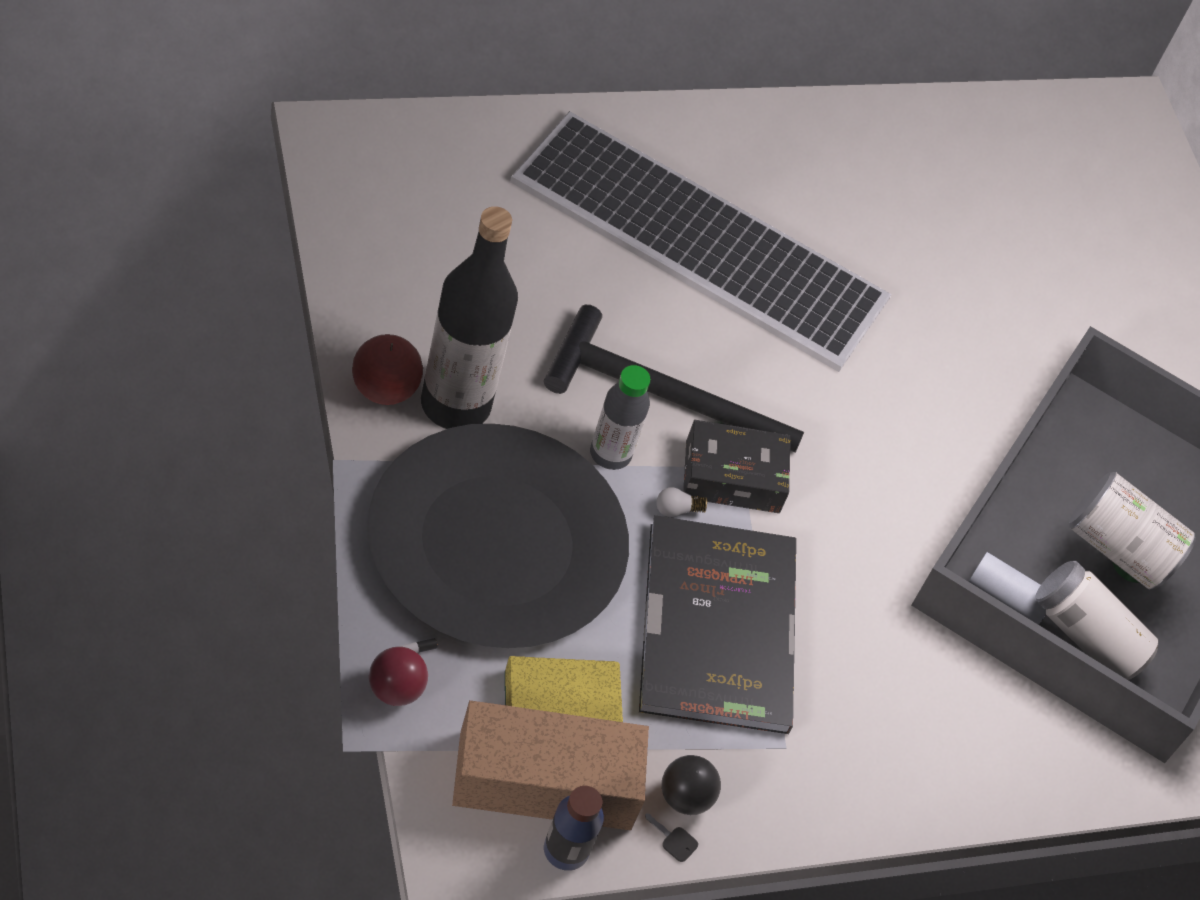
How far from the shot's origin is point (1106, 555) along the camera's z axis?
2288mm

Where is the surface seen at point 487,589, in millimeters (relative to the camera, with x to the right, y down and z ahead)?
(-112, 139, 2218)

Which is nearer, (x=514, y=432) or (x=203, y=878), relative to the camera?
(x=514, y=432)

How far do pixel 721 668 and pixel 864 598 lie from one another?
0.194 metres

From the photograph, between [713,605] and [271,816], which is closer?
[713,605]

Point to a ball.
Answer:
(691, 785)

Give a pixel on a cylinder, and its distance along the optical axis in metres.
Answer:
(1008, 587), 2.289 metres

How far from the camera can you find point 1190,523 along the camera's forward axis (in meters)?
2.429

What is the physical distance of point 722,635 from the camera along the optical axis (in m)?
2.221

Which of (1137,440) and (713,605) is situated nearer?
(713,605)

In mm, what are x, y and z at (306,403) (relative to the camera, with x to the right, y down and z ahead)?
(-416, -66, 3145)

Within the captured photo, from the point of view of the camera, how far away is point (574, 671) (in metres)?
2.154

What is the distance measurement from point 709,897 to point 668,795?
0.778 m

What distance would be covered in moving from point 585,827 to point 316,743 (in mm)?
918

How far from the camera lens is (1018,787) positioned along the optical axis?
2206mm

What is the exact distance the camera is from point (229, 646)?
2906mm

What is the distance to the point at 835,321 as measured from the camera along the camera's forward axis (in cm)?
248.2

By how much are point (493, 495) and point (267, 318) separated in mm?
1032

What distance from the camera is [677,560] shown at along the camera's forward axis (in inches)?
89.07
